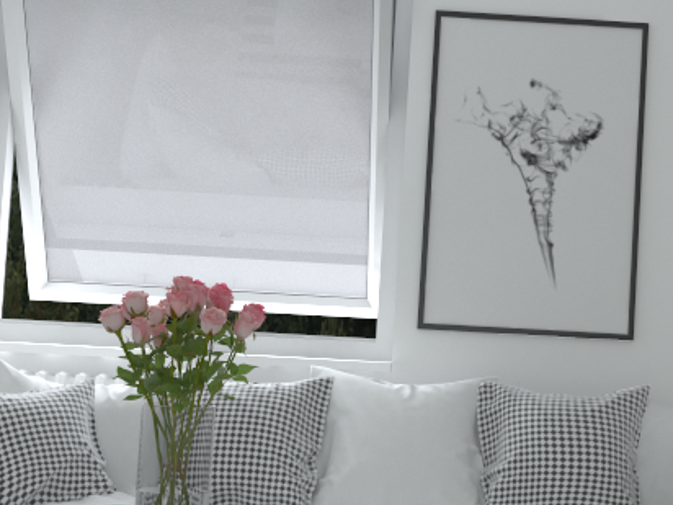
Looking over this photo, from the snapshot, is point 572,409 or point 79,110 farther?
point 79,110

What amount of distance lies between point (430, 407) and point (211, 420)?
119cm

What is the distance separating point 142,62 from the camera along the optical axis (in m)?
5.05

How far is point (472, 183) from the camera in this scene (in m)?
4.83

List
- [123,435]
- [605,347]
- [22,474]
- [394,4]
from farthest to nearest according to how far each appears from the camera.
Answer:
[394,4], [605,347], [123,435], [22,474]

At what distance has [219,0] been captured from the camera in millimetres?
4922

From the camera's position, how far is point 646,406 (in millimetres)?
4362

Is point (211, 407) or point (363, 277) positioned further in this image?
point (363, 277)

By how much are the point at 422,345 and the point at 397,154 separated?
2.22ft

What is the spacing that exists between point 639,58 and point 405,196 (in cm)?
92

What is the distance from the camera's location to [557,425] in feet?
13.9

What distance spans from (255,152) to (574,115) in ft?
3.72

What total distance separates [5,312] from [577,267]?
5.45 metres

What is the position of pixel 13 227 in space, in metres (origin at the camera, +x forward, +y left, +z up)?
(9.44, 2.01, 0.15)

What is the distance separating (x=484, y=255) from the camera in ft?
15.8

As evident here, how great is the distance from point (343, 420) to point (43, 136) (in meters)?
1.61

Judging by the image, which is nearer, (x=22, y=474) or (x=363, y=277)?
(x=22, y=474)

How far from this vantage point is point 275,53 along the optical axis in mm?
4981

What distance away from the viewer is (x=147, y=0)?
4950mm

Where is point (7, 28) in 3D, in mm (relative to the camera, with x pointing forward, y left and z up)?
(5017, 1089, 748)

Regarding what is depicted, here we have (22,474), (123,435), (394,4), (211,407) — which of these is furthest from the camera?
(394,4)

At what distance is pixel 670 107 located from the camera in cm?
479

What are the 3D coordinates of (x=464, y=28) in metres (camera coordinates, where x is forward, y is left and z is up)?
(4.86, -0.43, 0.75)
